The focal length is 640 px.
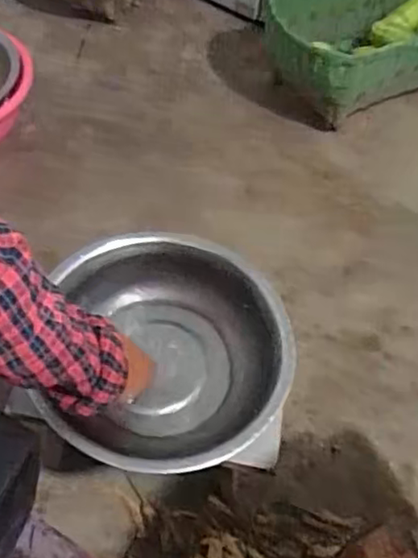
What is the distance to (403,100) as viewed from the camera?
4.615ft

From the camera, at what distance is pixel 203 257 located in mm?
769

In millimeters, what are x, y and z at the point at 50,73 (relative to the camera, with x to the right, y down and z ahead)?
(-346, -447, 1341)

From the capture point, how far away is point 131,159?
1.25m

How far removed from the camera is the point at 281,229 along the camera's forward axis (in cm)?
116.5

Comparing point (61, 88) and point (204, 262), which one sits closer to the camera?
point (204, 262)

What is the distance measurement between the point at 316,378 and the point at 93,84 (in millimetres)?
778

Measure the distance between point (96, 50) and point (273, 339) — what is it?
3.135 ft

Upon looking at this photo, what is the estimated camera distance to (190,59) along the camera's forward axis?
1.44 m

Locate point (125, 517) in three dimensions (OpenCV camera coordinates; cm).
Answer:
(-11.0, 30.7, 84.7)

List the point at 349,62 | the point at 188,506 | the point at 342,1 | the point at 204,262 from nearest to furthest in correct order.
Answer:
the point at 204,262
the point at 188,506
the point at 349,62
the point at 342,1

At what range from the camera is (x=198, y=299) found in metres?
0.77

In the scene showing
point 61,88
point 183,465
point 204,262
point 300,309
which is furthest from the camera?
point 61,88

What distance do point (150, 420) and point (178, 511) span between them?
8.44 inches

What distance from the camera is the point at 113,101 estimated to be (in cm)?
133.1

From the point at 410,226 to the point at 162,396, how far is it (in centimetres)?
69.6

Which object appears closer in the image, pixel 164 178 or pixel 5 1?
pixel 164 178

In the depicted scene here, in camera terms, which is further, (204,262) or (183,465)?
(204,262)

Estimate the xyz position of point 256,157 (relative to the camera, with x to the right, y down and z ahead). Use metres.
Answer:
(0.094, -0.246, 1.270)

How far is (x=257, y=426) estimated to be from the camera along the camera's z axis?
649mm

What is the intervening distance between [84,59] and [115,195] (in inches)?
15.19

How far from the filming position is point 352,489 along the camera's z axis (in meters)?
0.91

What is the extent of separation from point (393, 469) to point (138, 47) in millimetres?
1036
